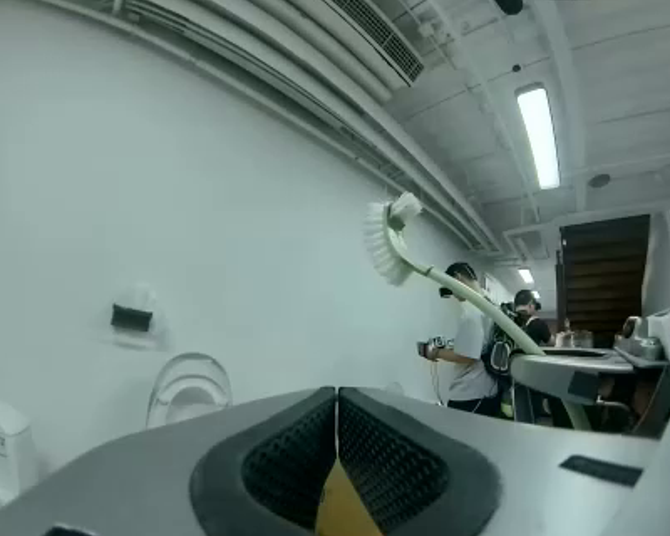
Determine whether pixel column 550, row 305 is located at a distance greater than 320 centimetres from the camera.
yes
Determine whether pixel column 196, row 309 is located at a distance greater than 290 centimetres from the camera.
no
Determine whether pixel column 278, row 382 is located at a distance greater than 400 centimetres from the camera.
no
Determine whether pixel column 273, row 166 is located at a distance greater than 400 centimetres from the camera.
no
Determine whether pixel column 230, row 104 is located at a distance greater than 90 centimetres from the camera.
yes
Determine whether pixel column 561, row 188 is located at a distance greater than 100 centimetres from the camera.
yes
